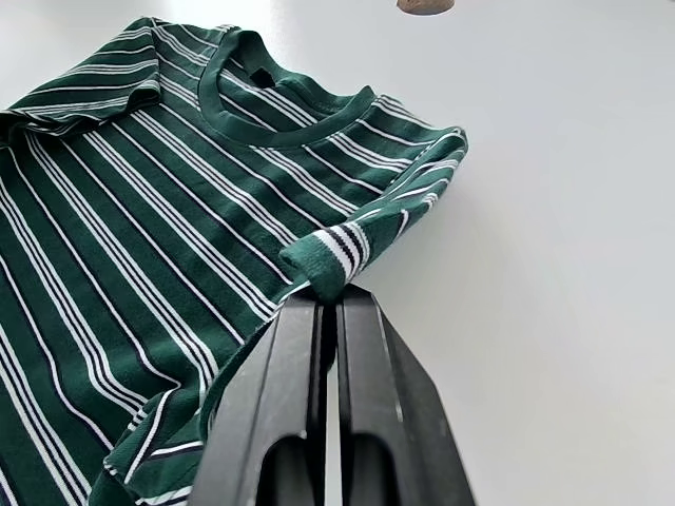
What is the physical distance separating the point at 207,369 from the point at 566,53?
0.327 meters

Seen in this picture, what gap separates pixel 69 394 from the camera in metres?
0.149

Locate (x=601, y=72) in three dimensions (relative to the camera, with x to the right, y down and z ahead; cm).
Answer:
(18.9, -14.2, 22.5)

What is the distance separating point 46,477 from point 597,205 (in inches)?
11.71

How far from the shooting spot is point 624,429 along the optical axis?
0.411 feet

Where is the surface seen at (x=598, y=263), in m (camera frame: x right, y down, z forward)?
(0.130, -0.004, 0.159)

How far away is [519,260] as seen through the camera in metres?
0.164

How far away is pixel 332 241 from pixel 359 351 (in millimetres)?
32

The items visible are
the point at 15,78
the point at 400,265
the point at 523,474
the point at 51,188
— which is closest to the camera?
the point at 523,474

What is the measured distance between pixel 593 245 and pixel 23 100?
1.291 feet

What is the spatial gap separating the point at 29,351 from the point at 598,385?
27.0cm

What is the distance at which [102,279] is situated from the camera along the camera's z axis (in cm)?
18.1

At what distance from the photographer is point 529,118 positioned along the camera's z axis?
21.0 cm

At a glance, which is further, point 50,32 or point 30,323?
point 50,32

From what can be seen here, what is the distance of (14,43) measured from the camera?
1.147ft

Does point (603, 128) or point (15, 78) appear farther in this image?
point (15, 78)

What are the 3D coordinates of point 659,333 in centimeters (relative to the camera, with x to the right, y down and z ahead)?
(14.4, 2.8, 14.1)

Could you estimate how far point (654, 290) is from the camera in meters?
0.150

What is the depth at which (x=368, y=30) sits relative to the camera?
281 mm

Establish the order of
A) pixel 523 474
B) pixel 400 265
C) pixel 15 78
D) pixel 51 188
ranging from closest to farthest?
pixel 523 474 → pixel 400 265 → pixel 51 188 → pixel 15 78

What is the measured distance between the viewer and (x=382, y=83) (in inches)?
9.57

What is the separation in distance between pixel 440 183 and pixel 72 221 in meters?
0.226

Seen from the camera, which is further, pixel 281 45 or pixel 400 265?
pixel 281 45
